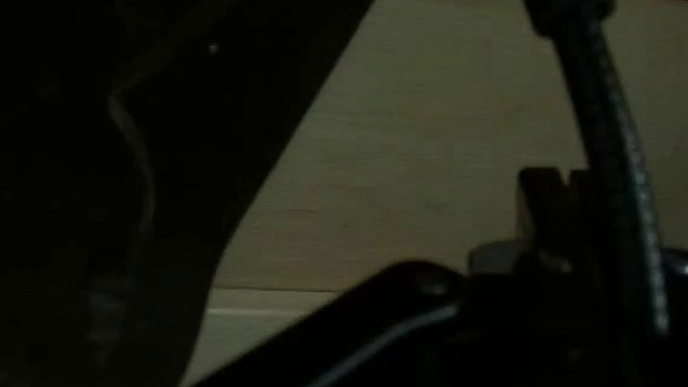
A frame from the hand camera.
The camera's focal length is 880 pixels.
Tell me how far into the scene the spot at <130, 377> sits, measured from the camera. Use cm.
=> 51.6
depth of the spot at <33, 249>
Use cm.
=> 42.2
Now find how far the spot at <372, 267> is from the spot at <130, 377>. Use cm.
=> 14.9
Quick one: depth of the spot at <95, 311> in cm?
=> 46.6
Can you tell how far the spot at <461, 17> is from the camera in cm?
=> 38.0
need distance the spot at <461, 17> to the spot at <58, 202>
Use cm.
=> 19.6
